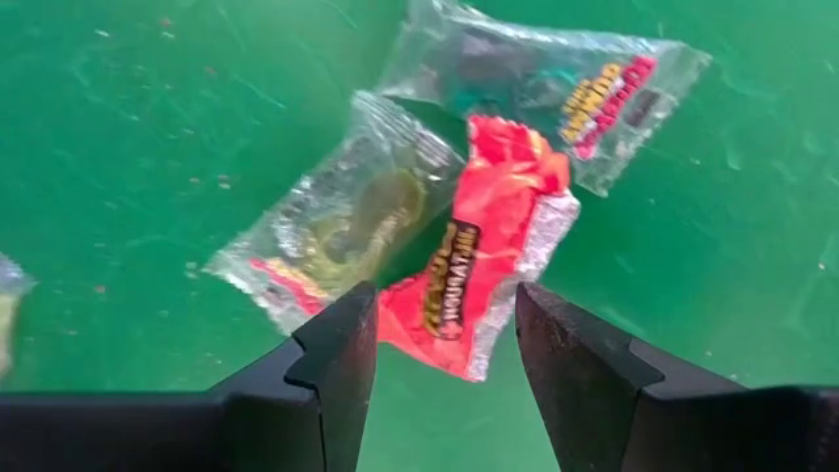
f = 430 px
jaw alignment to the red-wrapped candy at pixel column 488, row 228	0.6 centimeters to the right, 2.2 centimeters up
